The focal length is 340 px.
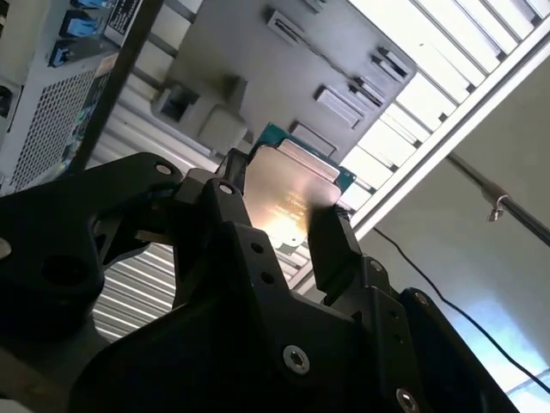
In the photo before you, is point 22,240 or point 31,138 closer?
point 22,240

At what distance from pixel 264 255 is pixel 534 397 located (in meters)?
3.102

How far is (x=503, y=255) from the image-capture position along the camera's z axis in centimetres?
159.1

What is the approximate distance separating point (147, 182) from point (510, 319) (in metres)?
2.285

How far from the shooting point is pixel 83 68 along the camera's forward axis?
0.891 feet

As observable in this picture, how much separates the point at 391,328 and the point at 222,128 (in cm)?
19.5

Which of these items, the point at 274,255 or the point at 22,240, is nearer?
the point at 22,240

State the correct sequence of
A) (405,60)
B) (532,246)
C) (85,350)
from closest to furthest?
(85,350) → (405,60) → (532,246)

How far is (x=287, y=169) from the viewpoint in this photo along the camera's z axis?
13.8cm

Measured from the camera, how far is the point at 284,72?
35.8cm

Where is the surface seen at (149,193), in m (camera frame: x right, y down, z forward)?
(-0.035, -0.004, 0.095)

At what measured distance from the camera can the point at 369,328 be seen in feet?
0.276

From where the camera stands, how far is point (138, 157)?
104mm

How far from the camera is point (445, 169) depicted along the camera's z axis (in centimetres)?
134.3

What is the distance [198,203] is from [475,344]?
7.655 feet

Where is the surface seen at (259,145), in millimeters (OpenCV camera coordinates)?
(-6, -24, 135)

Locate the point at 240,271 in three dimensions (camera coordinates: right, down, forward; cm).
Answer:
(-0.8, 1.5, 7.8)

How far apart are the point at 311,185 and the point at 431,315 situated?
0.215 ft

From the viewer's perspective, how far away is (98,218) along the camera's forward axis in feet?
0.254

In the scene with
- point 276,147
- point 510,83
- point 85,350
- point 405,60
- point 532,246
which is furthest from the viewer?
point 532,246

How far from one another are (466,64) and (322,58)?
159 mm

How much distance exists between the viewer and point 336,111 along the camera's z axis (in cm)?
37.5

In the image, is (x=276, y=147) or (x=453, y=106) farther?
(x=453, y=106)
